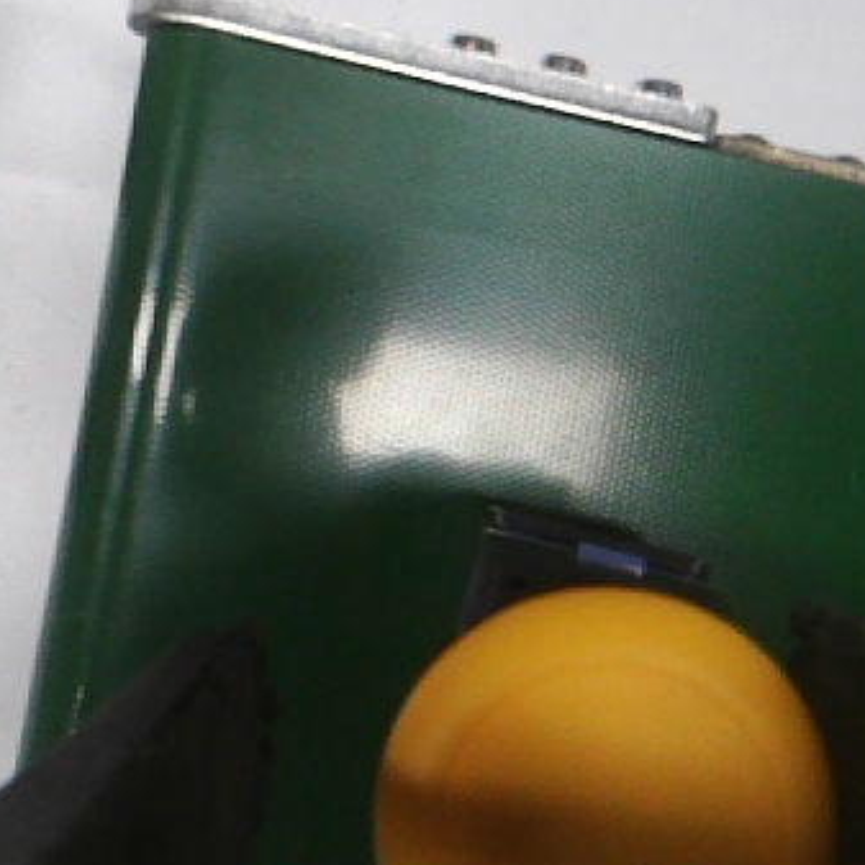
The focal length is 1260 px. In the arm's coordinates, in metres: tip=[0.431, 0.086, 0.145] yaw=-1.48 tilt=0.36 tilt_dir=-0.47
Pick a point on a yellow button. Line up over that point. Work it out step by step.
Yellow button: at (607, 786)
Spot straight below the gripper: (521, 780)
Gap right in the picture: about 0.004 m
Gap up in the picture: about 0.005 m
Picture right, in the arm's axes = (cos(yaw), sin(yaw)) = (cos(-1.48), sin(-1.48)) = (0.091, -0.996)
Picture up, in the arm's axes = (-sin(yaw), cos(yaw)) = (0.996, 0.091)
Move = gap right * picture right + gap up * picture up = 0.004 * (0.091, -0.996) + 0.005 * (0.996, 0.091) = (0.005, -0.004) m
Goal = tip + move = (0.431, 0.086) + (0.005, -0.004) = (0.436, 0.082) m
Length of the move = sqrt(0.005^2 + (-0.004)^2) = 0.006 m
Lined up already (within 0.02 m)? 0.006 < 0.02, so yes
